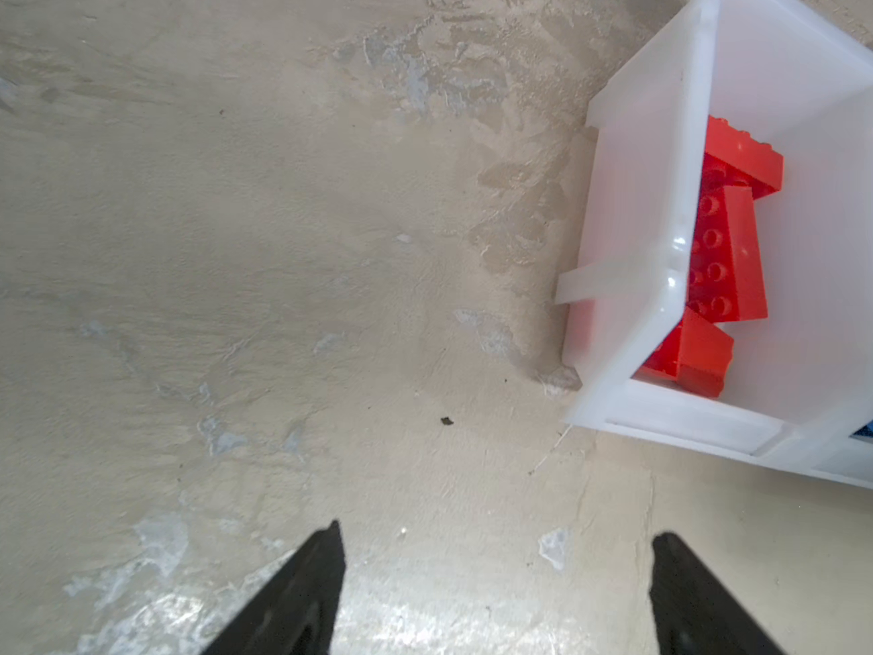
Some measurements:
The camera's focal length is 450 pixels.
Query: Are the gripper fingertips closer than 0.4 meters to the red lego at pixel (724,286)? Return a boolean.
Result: True
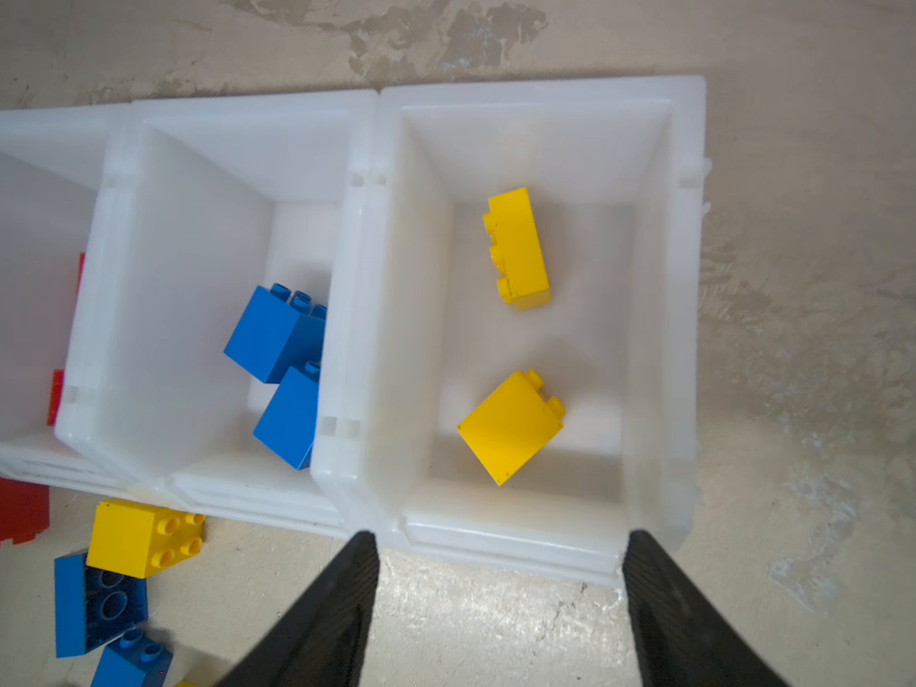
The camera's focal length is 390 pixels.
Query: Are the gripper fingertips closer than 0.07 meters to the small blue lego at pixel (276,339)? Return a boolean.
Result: False
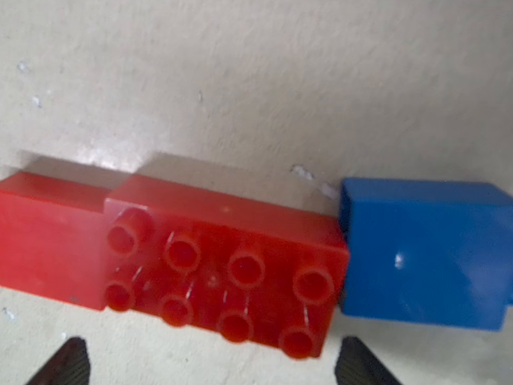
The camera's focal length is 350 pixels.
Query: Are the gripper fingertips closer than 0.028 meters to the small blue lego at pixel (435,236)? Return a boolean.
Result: False
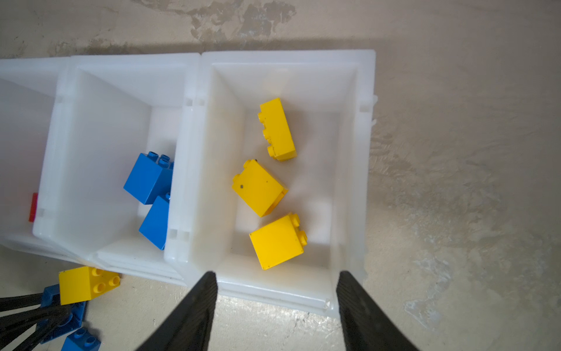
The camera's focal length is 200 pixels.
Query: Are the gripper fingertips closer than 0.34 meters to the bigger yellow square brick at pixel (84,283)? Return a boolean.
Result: True
